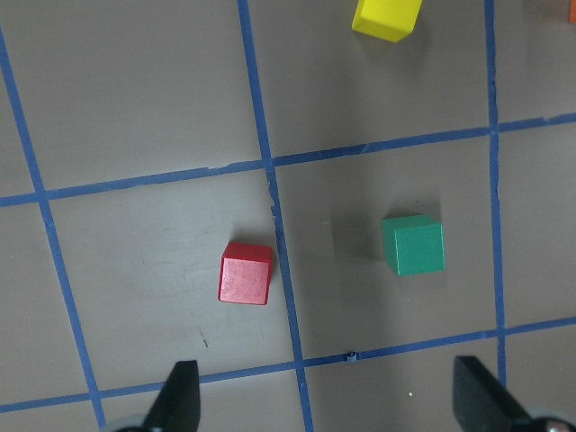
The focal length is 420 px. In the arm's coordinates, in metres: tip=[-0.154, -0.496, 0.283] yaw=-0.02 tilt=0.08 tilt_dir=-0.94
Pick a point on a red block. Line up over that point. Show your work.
Red block: at (247, 263)
Going straight down, the gripper lands at: (289, 222)
Gap right in the image: about -0.044 m
Gap up in the image: about -0.030 m
Image right, in the arm's axes = (cos(yaw), sin(yaw)) = (cos(-0.02), sin(-0.02)) = (1.000, -0.020)
Image up, in the arm's axes = (-sin(yaw), cos(yaw)) = (0.020, 1.000)
Move = gap right * image right + gap up * image up = -0.044 * (1.000, -0.020) + (-0.030) * (0.020, 1.000) = (-0.045, -0.029) m
Target = tip + move = (-0.154, -0.496) + (-0.045, -0.029) = (-0.199, -0.525) m
Length of the move = sqrt((-0.045)^2 + (-0.029)^2) = 0.054 m
Already lined up (within 0.02 m)? 0.054 >= 0.02, so no
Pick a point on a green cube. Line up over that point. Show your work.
Green cube: at (412, 238)
Going straight down, the gripper lands at: (289, 222)
Gap right in the image: about 0.118 m
Gap up in the image: about -0.010 m
Image right, in the arm's axes = (cos(yaw), sin(yaw)) = (cos(-0.02), sin(-0.02)) = (1.000, -0.020)
Image up, in the arm's axes = (-sin(yaw), cos(yaw)) = (0.020, 1.000)
Move = gap right * image right + gap up * image up = 0.118 * (1.000, -0.020) + (-0.010) * (0.020, 1.000) = (0.118, -0.012) m
Target = tip + move = (-0.154, -0.496) + (0.118, -0.012) = (-0.036, -0.508) m
Length of the move = sqrt(0.118^2 + (-0.012)^2) = 0.119 m
Already lined up (within 0.02 m)? 0.119 >= 0.02, so no
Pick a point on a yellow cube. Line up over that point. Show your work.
Yellow cube: at (389, 20)
Going straight down, the gripper lands at: (289, 222)
Gap right in the image: about 0.089 m
Gap up in the image: about 0.190 m
Image right, in the arm's axes = (cos(yaw), sin(yaw)) = (cos(-0.02), sin(-0.02)) = (1.000, -0.020)
Image up, in the arm's axes = (-sin(yaw), cos(yaw)) = (0.020, 1.000)
Move = gap right * image right + gap up * image up = 0.089 * (1.000, -0.020) + 0.190 * (0.020, 1.000) = (0.093, 0.188) m
Target = tip + move = (-0.154, -0.496) + (0.093, 0.188) = (-0.061, -0.308) m
Length of the move = sqrt(0.093^2 + 0.188^2) = 0.210 m
Already lined up (within 0.02 m)? 0.210 >= 0.02, so no
